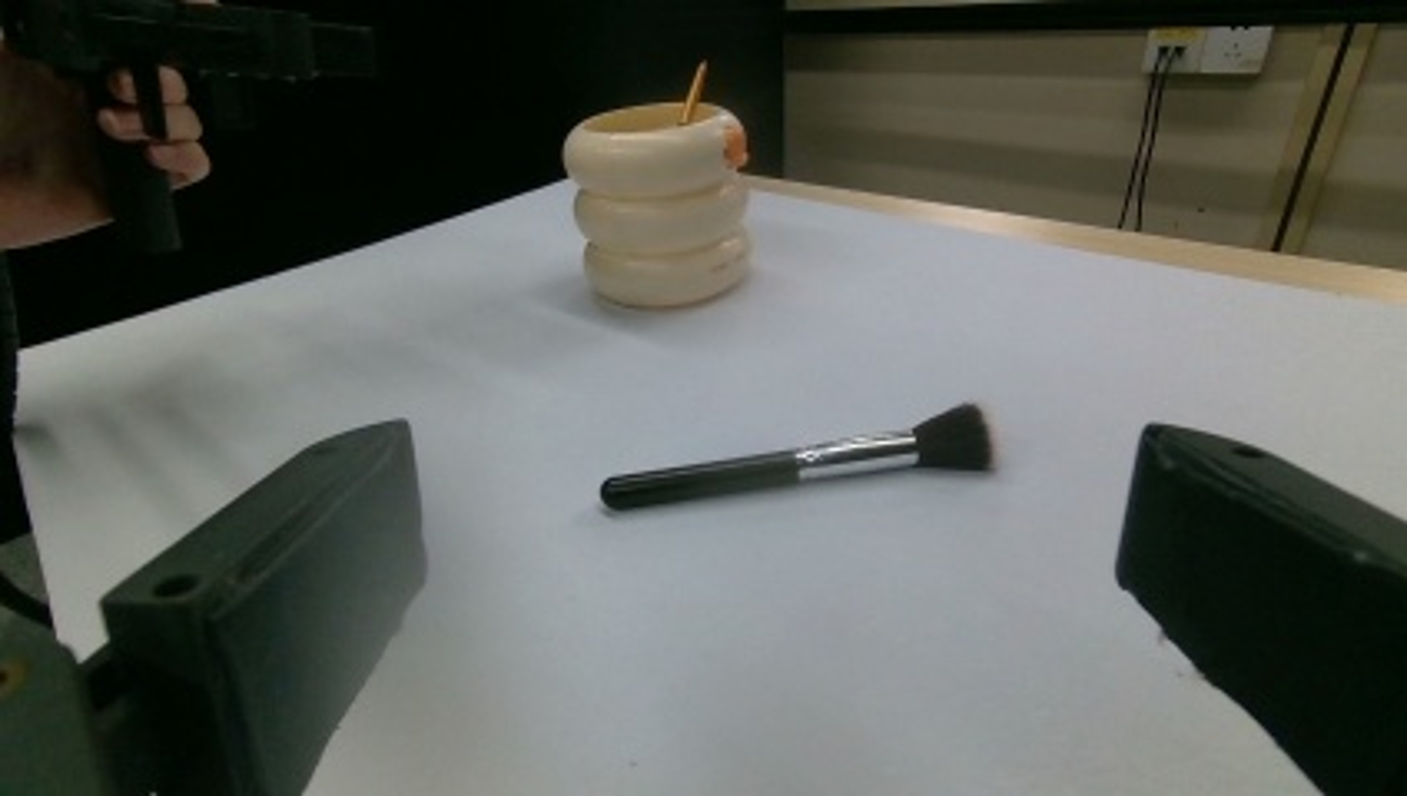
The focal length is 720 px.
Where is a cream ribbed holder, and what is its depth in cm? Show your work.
Location: (658, 200)
Endpoints: (577, 208), (746, 202)
Size in the image = √((746 − 577)² + (208 − 202)²) = 169 px
Actual size ≈ 9.5 cm
Distance = focal length × actual size / size in the image = 720 × 9.5 / 169 = 40.5 cm
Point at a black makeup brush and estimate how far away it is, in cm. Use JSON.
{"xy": [798, 459], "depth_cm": 26.9}
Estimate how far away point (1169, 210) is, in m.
1.337
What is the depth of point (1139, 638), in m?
0.199
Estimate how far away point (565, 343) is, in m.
0.395
